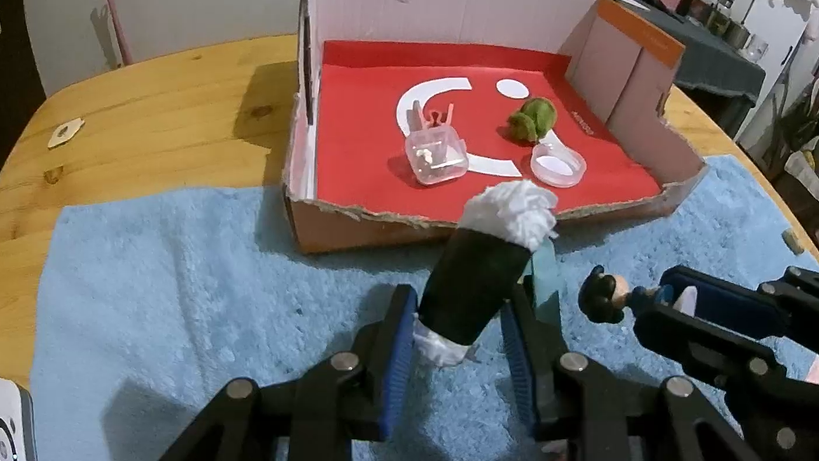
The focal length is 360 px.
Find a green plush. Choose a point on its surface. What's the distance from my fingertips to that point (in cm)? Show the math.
Where the fingertips would meet: at (457, 296), depth ~ 13.1 cm
Green plush: at (534, 121), depth ~ 26.4 cm
Ahead = object depth - fingertip depth = 26.4 - 13.1 = 13.3 cm
Right of the fingertips ~ 5.9 cm
Down from the fingertips ~ -9.8 cm
Total distance = sqrt(ahead**2 + right**2 + down**2) = sqrt(13.3**2 + 5.9**2 + (-9.8)**2) = 17.5 cm
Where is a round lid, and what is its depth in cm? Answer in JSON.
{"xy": [558, 166], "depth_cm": 25.9}
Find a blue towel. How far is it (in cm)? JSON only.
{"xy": [166, 284], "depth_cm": 13.9}
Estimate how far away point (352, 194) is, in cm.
20.2
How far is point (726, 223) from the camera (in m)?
0.27
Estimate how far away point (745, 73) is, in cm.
105.2
